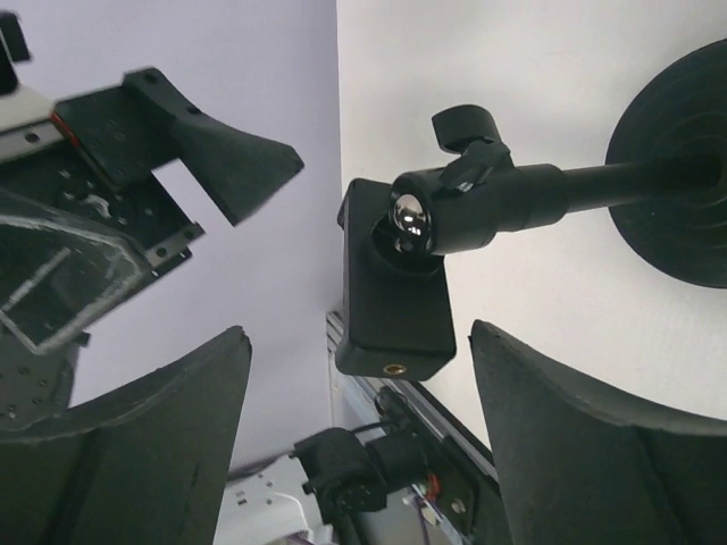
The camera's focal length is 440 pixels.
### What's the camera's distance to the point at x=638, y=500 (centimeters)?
about 6.0 centimeters

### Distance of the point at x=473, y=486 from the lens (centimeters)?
about 43.8 centimeters

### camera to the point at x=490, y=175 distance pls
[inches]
about 5.3 inches

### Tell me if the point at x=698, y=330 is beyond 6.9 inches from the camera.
yes

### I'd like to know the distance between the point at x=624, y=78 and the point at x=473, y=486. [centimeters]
about 37.4 centimeters

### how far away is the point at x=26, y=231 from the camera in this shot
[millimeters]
about 170 millimeters

